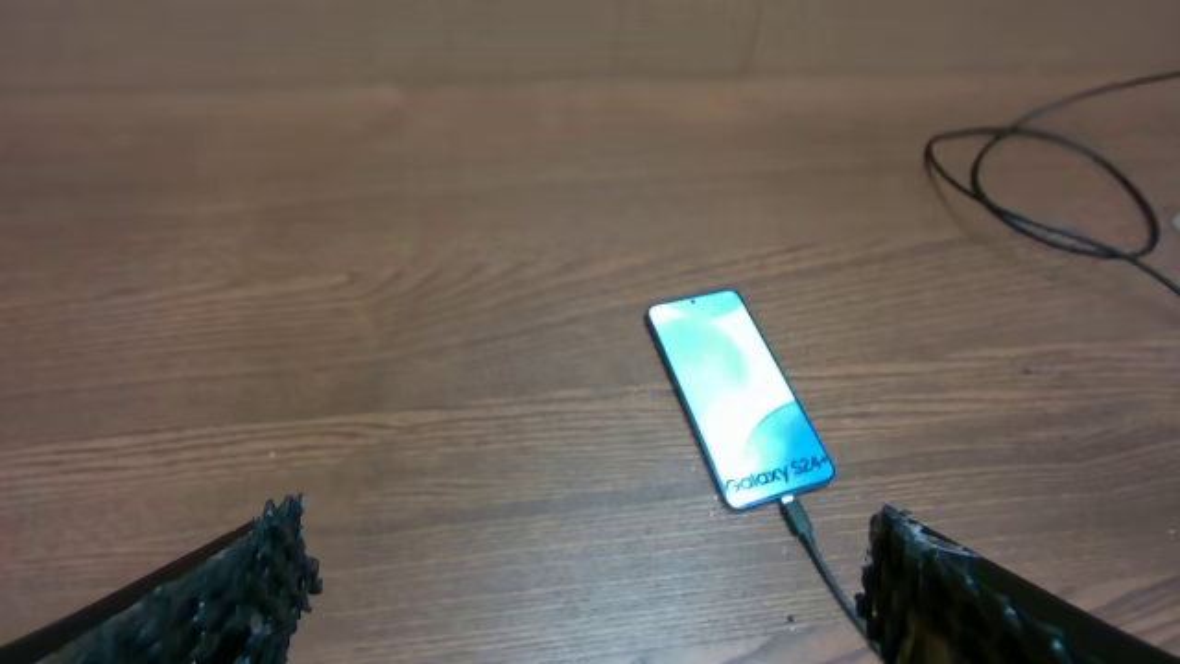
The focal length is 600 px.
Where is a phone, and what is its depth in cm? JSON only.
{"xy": [764, 450], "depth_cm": 37.9}
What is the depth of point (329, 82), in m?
0.589
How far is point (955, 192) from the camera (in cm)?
55.5
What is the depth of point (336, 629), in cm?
31.3
